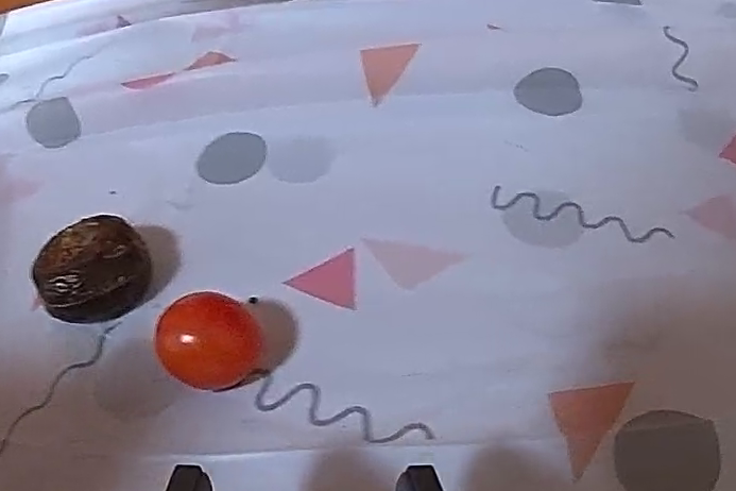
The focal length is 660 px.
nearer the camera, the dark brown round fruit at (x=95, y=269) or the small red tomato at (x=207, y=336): small red tomato
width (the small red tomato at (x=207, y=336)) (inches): 1.2
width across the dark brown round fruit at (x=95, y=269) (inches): 1.6
